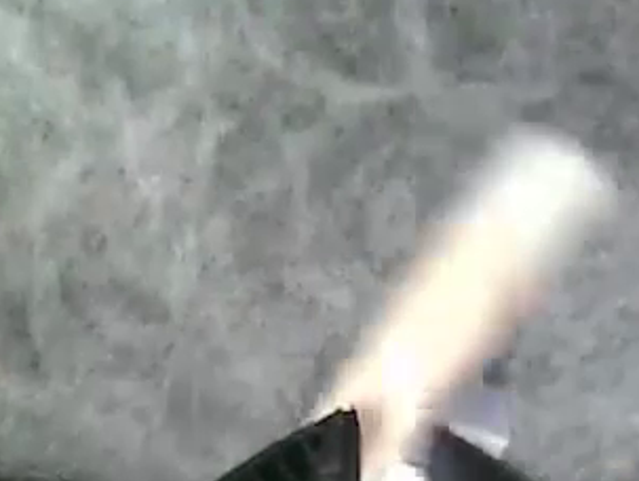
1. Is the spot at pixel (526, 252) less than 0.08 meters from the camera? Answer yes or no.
No.
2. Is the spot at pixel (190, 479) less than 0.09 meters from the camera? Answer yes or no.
No.
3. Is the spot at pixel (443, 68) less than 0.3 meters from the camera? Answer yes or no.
Yes.
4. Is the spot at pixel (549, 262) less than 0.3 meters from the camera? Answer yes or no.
Yes.
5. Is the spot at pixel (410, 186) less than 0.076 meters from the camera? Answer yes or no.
No.
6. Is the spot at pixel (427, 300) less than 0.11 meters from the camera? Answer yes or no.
No.
